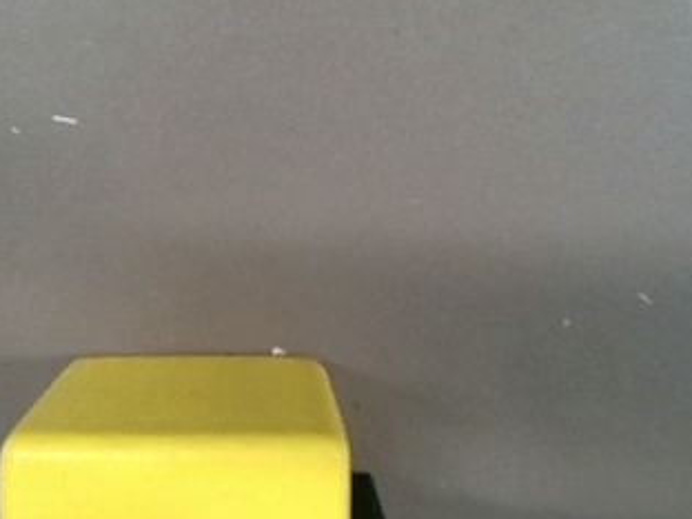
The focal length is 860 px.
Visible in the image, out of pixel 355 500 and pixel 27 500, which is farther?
pixel 355 500

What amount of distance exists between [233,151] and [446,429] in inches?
2.65

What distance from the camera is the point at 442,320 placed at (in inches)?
6.56

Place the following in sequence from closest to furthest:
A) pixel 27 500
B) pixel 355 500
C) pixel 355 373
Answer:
pixel 27 500 → pixel 355 500 → pixel 355 373

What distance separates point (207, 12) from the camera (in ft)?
0.498

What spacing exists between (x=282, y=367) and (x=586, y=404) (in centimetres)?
5.9

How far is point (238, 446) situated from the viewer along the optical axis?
0.123 m

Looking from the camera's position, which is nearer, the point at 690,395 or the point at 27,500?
the point at 27,500

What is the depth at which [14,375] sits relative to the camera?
6.39 inches

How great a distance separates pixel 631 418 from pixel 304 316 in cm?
6.6

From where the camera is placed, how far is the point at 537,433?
0.173 metres

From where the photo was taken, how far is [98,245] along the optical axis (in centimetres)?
15.9

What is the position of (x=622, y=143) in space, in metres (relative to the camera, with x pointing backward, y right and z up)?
(-0.163, 0.050, 0.022)

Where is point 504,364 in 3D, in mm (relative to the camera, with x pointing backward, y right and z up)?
(-169, 30, -20)

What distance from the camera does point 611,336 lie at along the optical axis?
0.557 feet

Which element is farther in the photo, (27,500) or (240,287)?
(240,287)

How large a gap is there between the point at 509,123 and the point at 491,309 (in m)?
0.035

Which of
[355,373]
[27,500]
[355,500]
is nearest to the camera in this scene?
[27,500]

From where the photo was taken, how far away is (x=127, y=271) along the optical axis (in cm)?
16.0

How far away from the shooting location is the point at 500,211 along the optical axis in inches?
6.43

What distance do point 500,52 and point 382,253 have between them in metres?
0.043

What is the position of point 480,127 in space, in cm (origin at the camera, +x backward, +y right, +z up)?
(-16.0, 2.4, 2.4)
